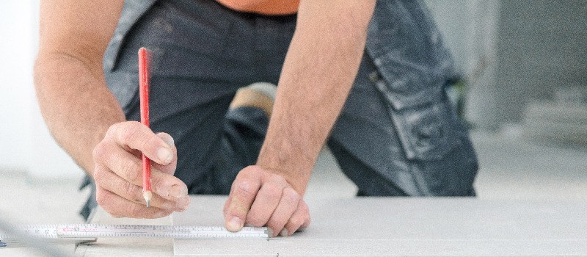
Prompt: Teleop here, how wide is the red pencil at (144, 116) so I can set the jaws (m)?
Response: 0.007m

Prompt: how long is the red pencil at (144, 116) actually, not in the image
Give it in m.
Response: 0.173m

